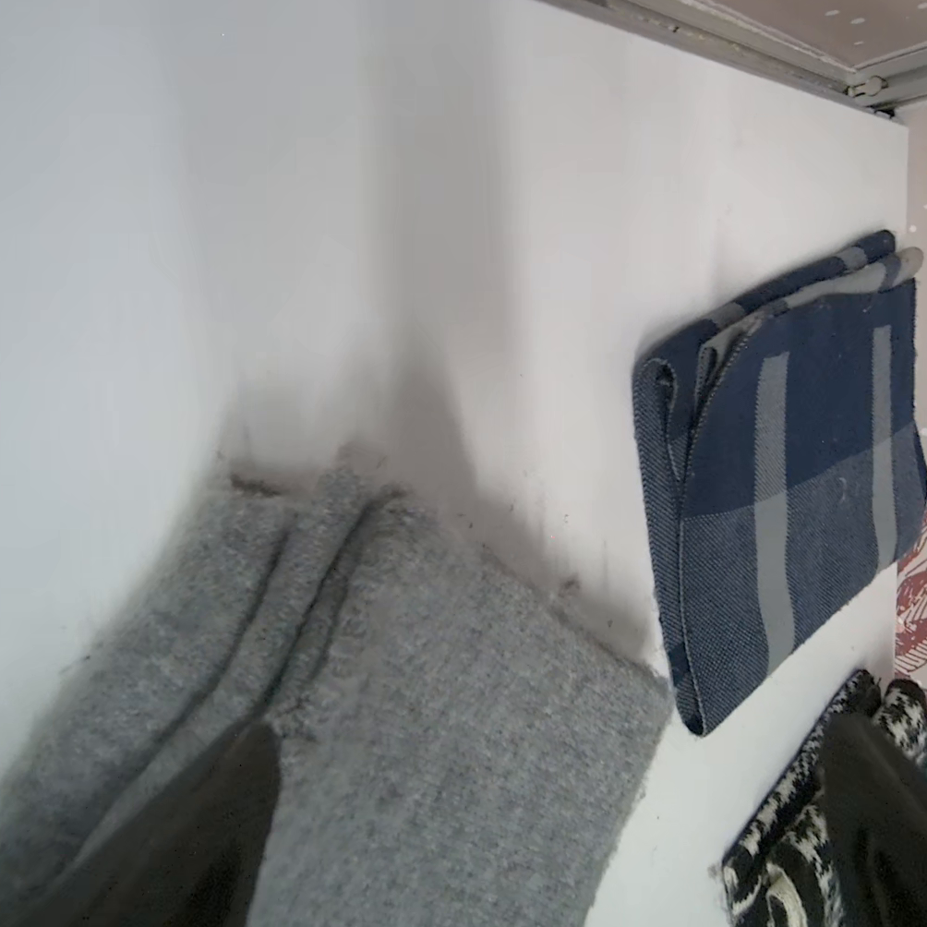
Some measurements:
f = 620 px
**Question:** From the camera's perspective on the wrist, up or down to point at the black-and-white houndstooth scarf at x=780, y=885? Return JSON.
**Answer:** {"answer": "down"}

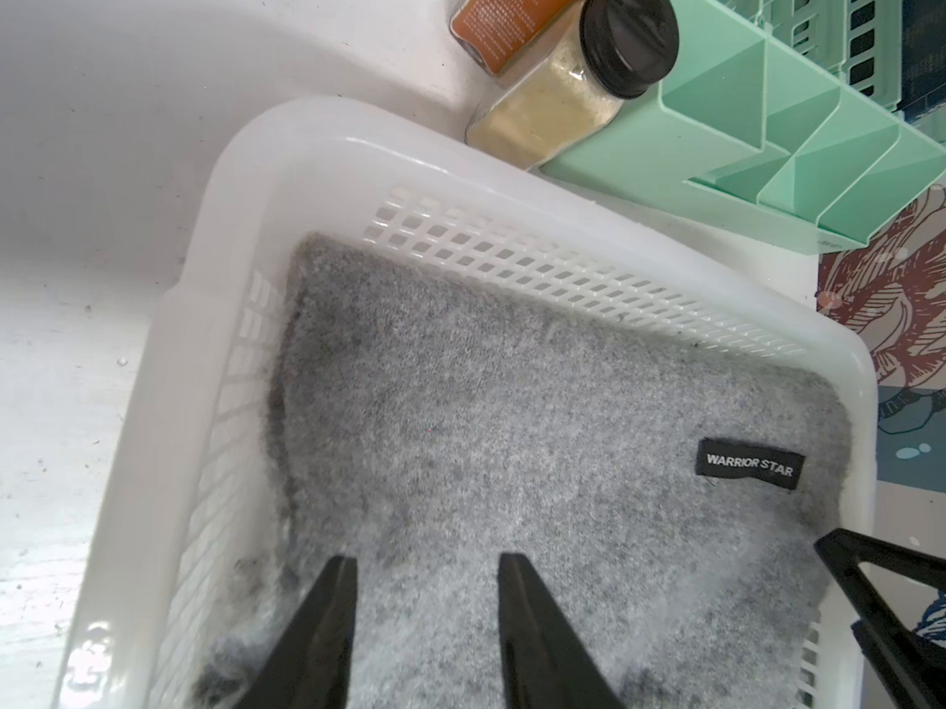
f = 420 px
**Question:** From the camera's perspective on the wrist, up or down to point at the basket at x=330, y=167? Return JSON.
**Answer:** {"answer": "up"}

